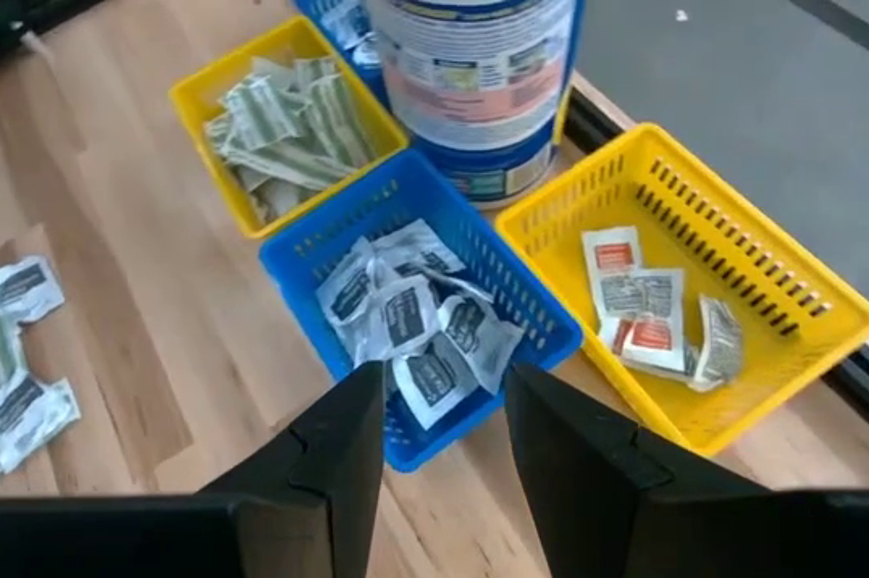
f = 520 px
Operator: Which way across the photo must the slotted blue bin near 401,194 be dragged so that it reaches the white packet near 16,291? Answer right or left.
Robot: Left.
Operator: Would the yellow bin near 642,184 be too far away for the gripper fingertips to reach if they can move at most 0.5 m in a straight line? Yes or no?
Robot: No.
